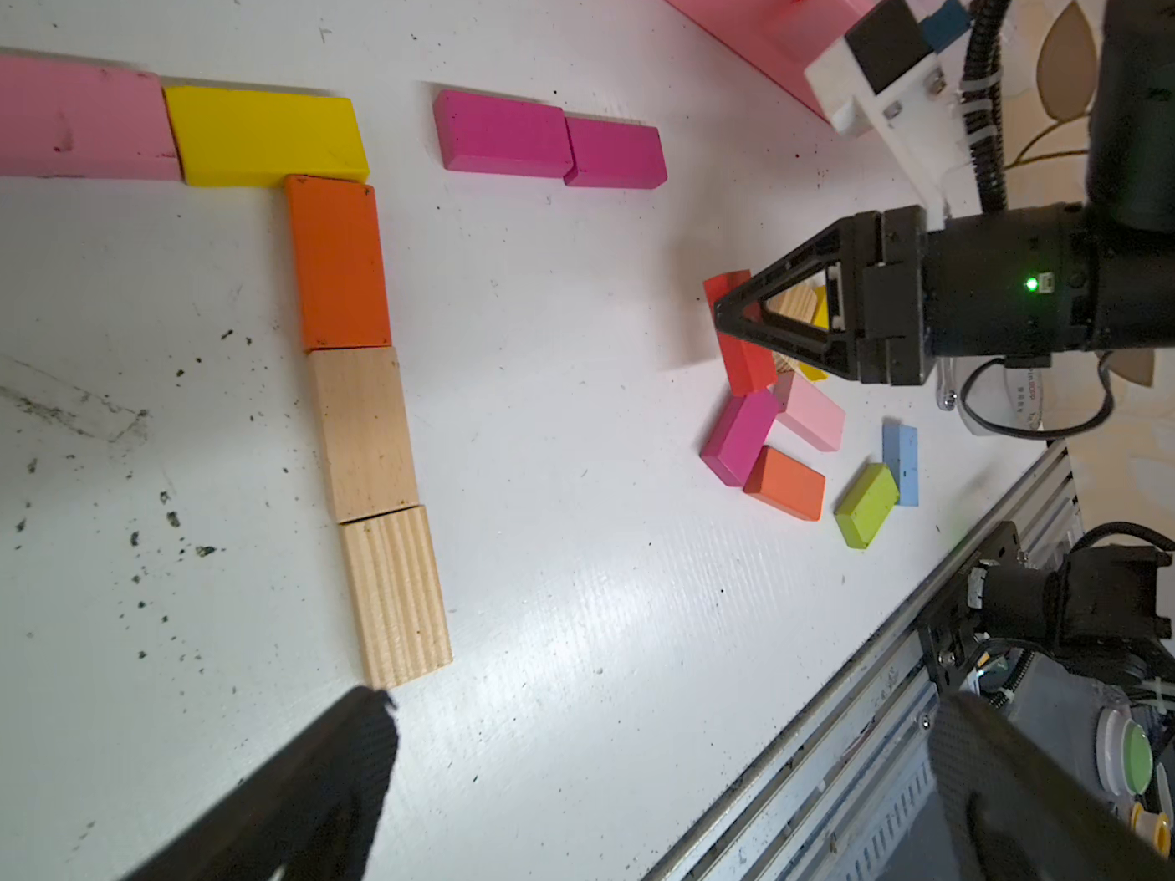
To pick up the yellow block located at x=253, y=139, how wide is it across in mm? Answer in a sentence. The span of the yellow block located at x=253, y=139 from edge to edge is 32 mm.
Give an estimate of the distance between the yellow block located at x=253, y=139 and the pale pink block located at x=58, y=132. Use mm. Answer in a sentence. Measured in 3D, the distance from the yellow block located at x=253, y=139 to the pale pink block located at x=58, y=132 is 48 mm.
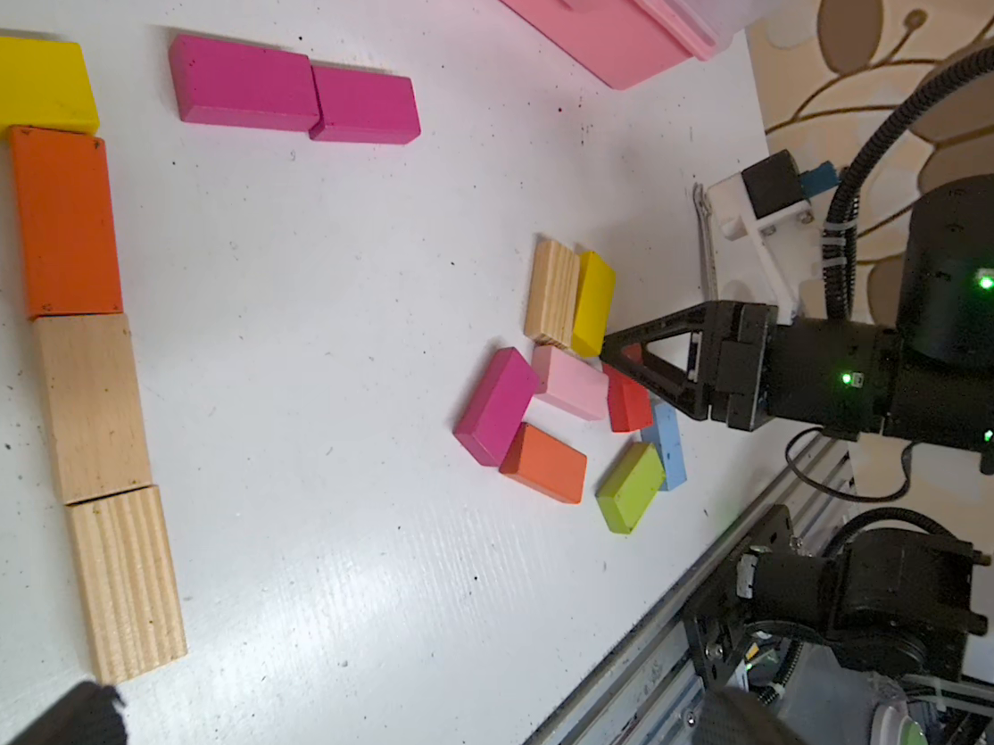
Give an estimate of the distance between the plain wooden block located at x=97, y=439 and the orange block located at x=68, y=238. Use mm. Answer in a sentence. Measured in 3D, the distance from the plain wooden block located at x=97, y=439 to the orange block located at x=68, y=238 is 66 mm.
